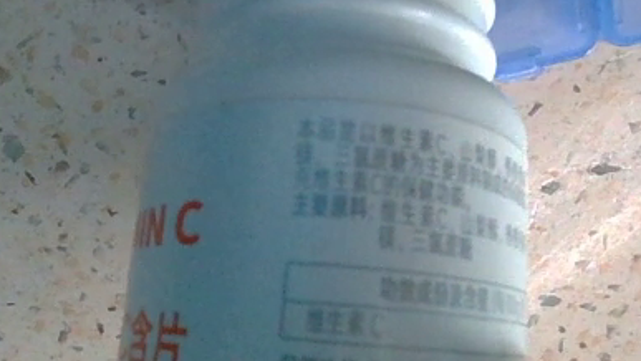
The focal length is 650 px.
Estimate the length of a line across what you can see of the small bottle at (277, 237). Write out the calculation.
True span ≈ 3.8 cm
Edges: (134, 237), (524, 237)
Span in the image = 524 − 134 = 390 px
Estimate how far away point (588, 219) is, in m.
0.138
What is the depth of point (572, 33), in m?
0.104
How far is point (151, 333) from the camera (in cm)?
5.7
